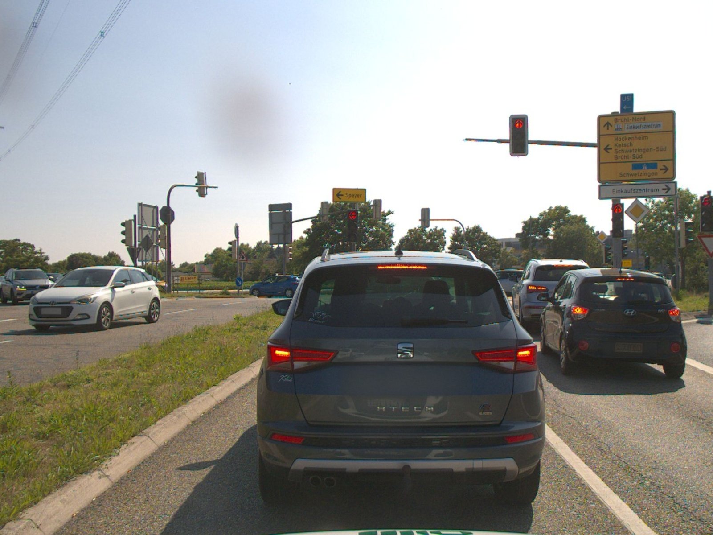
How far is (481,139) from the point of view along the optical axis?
2543 cm

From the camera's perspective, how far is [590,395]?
28.1 ft

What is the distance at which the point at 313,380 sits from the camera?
403 centimetres

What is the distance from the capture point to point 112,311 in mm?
17279

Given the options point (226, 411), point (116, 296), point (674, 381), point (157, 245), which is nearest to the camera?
point (226, 411)

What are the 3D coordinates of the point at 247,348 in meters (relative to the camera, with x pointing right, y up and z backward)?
(-1.76, -1.25, -11.73)

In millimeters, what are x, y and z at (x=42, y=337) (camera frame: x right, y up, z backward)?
(-6589, -1407, -15318)

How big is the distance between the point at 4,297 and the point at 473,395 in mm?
36473

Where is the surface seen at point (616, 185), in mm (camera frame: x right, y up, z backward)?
(8883, 2661, -24319)

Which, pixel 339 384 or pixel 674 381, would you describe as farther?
pixel 674 381

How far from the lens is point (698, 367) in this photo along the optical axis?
10.9 metres

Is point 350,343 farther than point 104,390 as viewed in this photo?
No

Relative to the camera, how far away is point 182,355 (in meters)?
10.7

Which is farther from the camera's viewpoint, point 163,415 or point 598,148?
point 598,148

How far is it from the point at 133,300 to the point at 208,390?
35.7 feet

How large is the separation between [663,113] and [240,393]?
20173 millimetres

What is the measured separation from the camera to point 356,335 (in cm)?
400

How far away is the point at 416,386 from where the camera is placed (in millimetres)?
3955

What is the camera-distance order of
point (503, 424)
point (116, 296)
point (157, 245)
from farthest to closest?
point (157, 245) → point (116, 296) → point (503, 424)

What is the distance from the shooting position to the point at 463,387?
3.91 m

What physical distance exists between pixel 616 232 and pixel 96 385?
148 ft

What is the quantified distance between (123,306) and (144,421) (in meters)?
12.1

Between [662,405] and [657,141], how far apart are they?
18.1 meters
